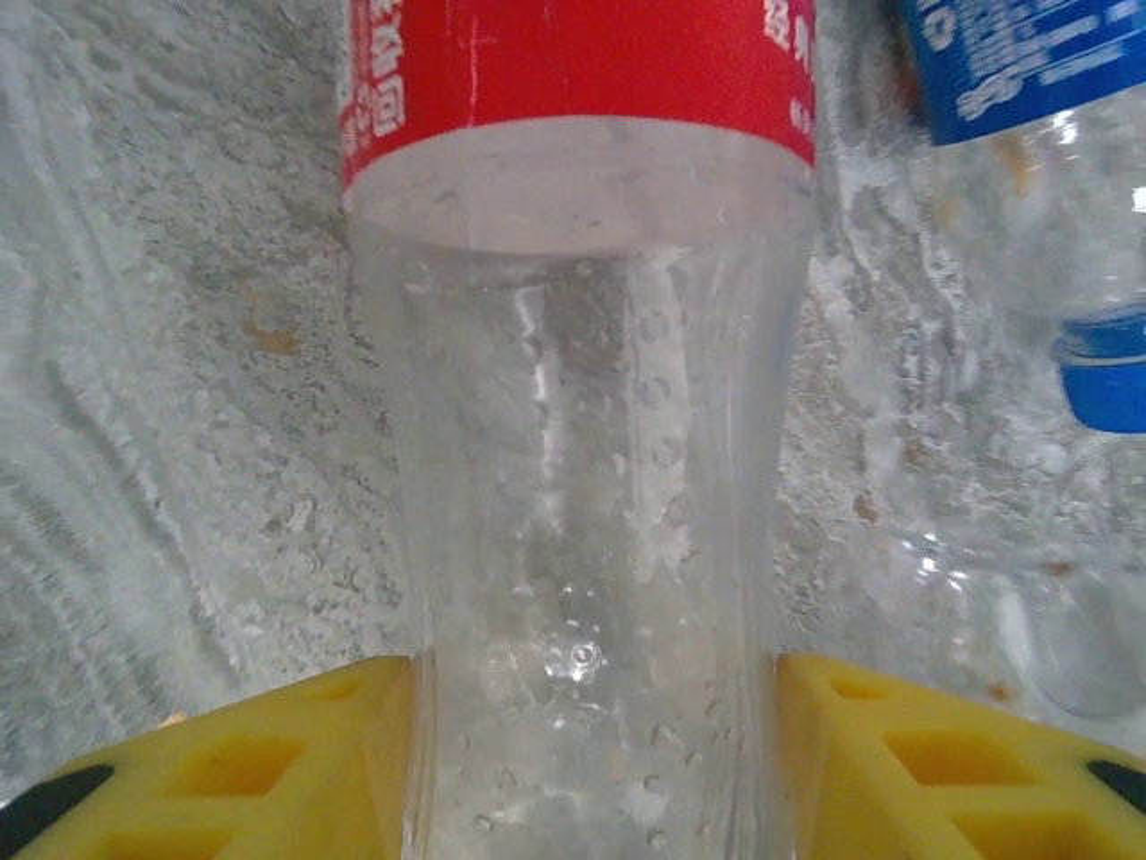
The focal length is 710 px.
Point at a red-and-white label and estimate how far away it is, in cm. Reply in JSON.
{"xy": [432, 67], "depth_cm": 7.0}
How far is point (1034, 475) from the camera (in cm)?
18.4
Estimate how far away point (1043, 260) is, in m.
0.178
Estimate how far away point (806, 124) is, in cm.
8.2
